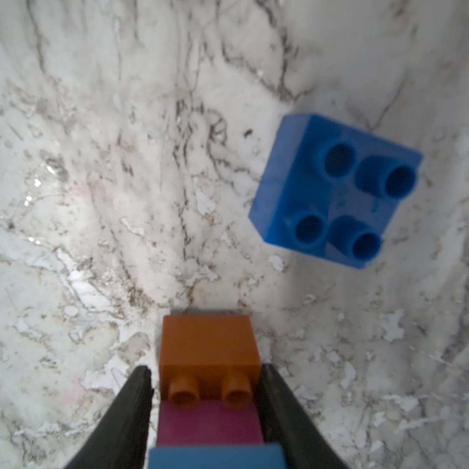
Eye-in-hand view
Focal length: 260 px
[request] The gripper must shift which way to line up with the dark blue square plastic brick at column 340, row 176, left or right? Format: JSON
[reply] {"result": "right"}
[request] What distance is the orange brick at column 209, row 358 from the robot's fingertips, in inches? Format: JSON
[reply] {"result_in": 0.8}
